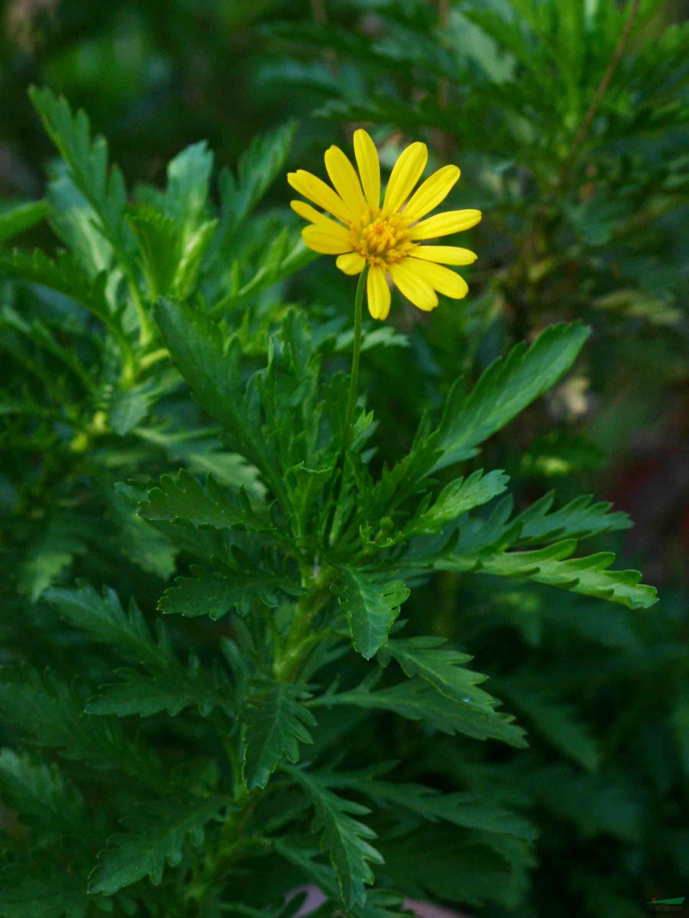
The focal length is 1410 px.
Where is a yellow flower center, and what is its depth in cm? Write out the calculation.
Pixel: (381, 238)
Endpoints: (350, 227), (412, 248)
Span in pixels = √((412 − 350)² + (248 − 227)²) = 65 px
True span ≈ 1.5 cm
Depth = focal length × true span ÷ span in pixels = 1410 × 1.5 ÷ 65 = 32.5 cm
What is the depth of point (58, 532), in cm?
42.5
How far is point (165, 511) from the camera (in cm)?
32.7
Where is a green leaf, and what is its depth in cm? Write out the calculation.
Pixel: (559, 572)
Endpoints: (432, 563), (654, 588)
Span in pixels = √((654 − 432)² + (588 − 563)²) = 223 px
True span ≈ 5.2 cm
Depth = focal length × true span ÷ span in pixels = 1410 × 5.2 ÷ 223 = 32.9 cm
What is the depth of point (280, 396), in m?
0.358
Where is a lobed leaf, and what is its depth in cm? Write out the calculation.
Pixel: (506, 390)
Endpoints: (432, 469), (584, 326)
Span in pixels = √((584 − 432)² + (469 − 326)²) = 209 px
True span ≈ 5.4 cm
Depth = focal length × true span ÷ span in pixels = 1410 × 5.4 ÷ 209 = 36.4 cm
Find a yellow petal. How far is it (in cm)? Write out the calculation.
Pixel: (368, 166)
Endpoints: (361, 127), (376, 206)
Span in pixels = √((376 − 361)² + (206 − 127)²) = 80 px
True span ≈ 1.9 cm
Depth = focal length × true span ÷ span in pixels = 1410 × 1.9 ÷ 80 = 33.5 cm
